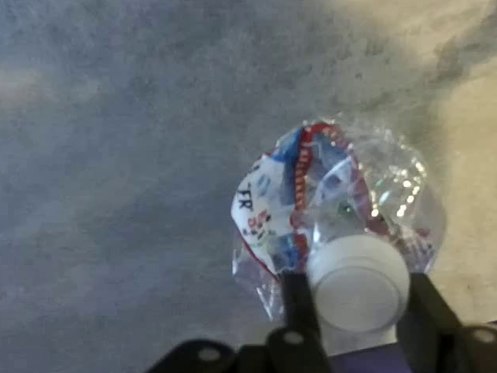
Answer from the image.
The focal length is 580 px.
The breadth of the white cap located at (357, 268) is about 1.0 inches.
